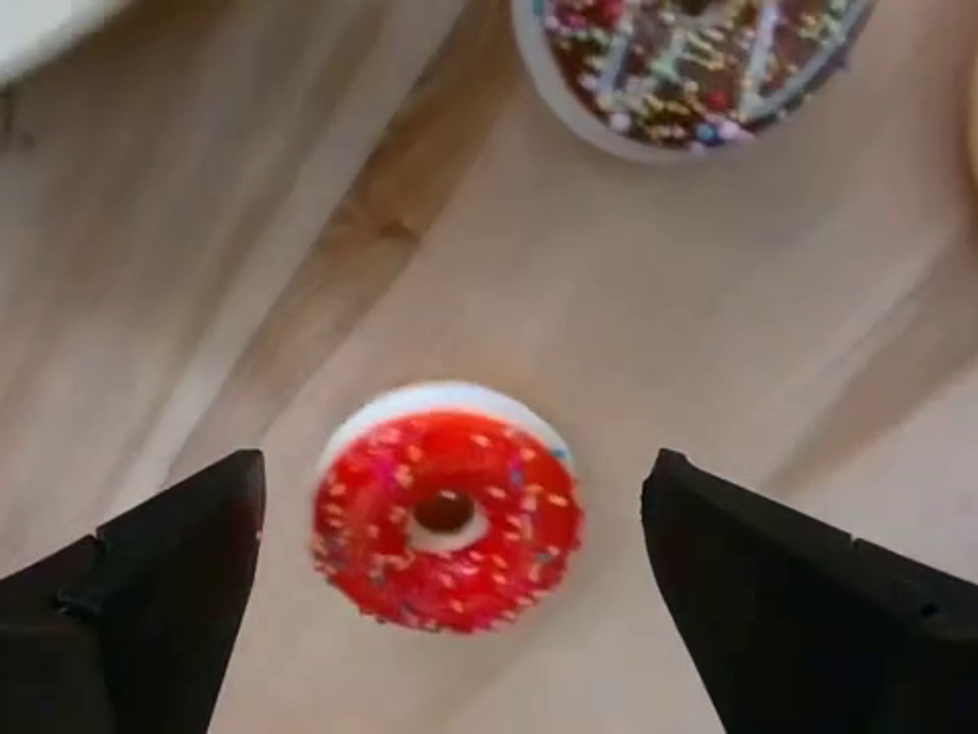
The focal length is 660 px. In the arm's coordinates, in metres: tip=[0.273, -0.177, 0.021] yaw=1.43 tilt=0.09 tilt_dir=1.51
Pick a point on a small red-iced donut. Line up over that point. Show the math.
Small red-iced donut: at (443, 512)
Going straight down, the gripper lands at: (463, 486)
Gap right in the image ≈ -0.003 m
Gap up in the image ≈ -0.007 m
Image right, in the arm's axes = (cos(yaw), sin(yaw)) = (cos(1.43), sin(1.43)) = (0.140, 0.990)
Image up, in the arm's axes = (-sin(yaw), cos(yaw)) = (-0.990, 0.140)
Move = gap right * image right + gap up * image up = -0.003 * (0.140, 0.990) + (-0.007) * (-0.990, 0.140) = (0.007, -0.004) m
New position = tip + move = (0.273, -0.177) + (0.007, -0.004) = (0.280, -0.181) m
Length of the move = sqrt(0.007^2 + (-0.004)^2) = 0.008 m
Lined up before moving (within 0.02 m)? 0.008 < 0.02, so yes
